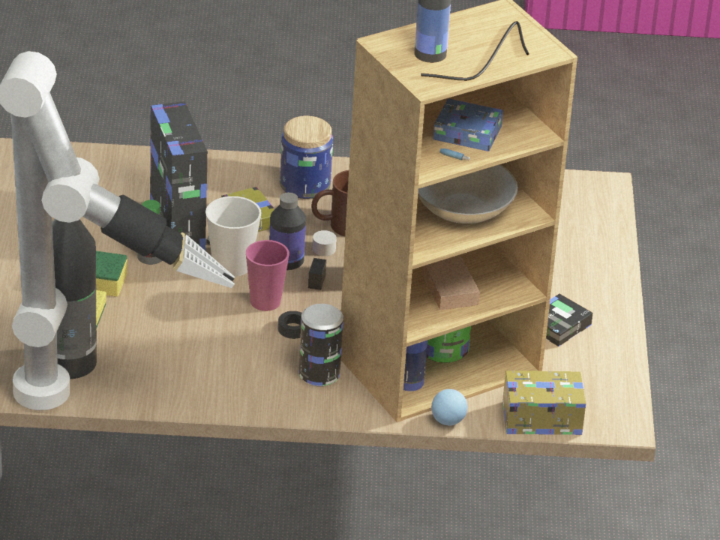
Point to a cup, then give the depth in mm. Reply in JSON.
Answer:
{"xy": [232, 231], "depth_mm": 4648}

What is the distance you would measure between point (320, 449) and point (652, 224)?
109.1 cm

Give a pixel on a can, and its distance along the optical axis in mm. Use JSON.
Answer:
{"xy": [320, 344], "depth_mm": 4442}

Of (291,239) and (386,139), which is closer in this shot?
(386,139)

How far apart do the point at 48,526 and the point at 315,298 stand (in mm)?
976

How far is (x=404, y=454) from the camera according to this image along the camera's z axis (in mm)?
5602

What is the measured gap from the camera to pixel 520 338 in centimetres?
456.7

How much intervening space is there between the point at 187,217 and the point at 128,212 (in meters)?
0.544

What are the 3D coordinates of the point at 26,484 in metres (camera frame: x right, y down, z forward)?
(-0.645, 0.415, 5.476)

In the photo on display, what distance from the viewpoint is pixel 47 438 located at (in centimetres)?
558.9

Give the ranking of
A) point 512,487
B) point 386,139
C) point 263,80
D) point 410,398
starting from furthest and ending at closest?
point 263,80 > point 512,487 > point 410,398 > point 386,139

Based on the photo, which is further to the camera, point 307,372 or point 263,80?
point 263,80

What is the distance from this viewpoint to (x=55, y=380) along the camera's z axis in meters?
4.421

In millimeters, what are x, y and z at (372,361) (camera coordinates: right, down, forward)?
(19, 145, 4453)

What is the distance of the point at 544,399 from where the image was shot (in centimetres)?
439.7

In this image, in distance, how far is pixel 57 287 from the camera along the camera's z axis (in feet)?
14.354

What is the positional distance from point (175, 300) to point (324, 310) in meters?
0.322

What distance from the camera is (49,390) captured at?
440.2 cm

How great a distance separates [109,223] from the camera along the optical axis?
4161 mm
